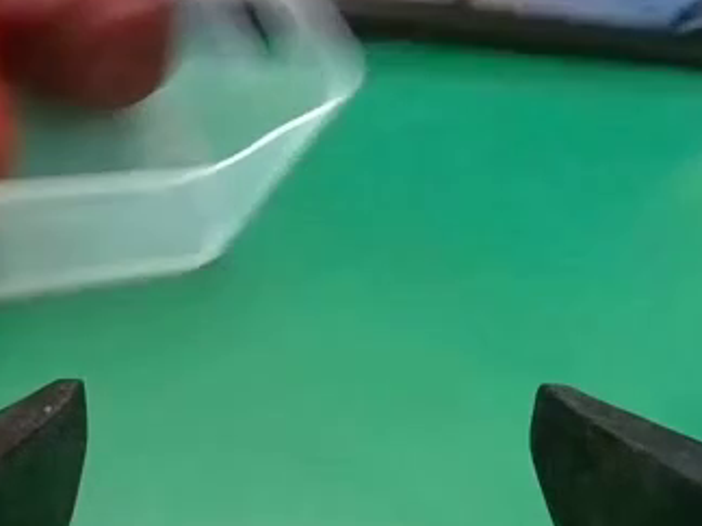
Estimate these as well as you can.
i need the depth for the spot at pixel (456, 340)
about 27.9 cm
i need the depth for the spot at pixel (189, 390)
about 21.3 cm
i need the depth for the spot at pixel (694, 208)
about 42.0 cm
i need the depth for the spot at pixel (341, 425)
about 23.2 cm
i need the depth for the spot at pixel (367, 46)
about 37.1 cm
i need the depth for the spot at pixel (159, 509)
about 18.8 cm
